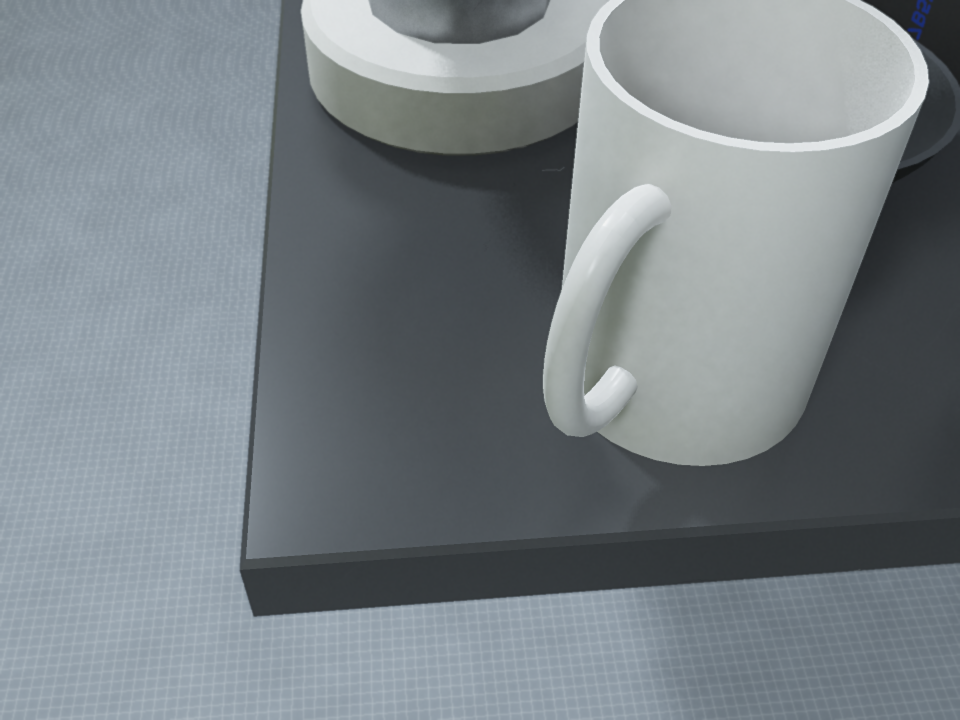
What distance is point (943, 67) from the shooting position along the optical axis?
0.389 meters

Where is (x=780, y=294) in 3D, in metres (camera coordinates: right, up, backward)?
(0.074, 0.016, -0.253)

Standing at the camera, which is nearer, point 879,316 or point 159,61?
point 879,316

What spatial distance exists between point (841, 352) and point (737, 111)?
88mm

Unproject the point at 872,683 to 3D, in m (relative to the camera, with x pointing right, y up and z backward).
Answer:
(0.382, -0.315, -1.006)

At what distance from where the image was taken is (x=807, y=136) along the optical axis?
29.5 centimetres

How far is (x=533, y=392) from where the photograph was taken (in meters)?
0.322

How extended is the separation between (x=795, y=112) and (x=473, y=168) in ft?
0.458

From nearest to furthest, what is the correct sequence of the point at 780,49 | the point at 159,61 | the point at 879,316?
the point at 780,49 < the point at 879,316 < the point at 159,61

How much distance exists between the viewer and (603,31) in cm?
25.8

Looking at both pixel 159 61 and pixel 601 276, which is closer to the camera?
pixel 601 276

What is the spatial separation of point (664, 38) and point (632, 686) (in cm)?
82.9

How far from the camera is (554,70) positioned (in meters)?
0.386

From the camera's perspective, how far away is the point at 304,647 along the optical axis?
1023mm

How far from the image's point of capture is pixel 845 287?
0.883 feet

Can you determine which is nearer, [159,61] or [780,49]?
[780,49]

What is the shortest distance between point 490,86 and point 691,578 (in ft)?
0.623

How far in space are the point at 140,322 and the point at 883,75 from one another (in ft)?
3.901

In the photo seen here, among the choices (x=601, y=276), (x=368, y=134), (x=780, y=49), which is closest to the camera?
(x=601, y=276)

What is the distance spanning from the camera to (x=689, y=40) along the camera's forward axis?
0.287 m

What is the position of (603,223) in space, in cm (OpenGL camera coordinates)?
(2.7, 3.0, -22.9)

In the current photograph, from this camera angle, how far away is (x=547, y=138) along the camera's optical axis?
1.342ft
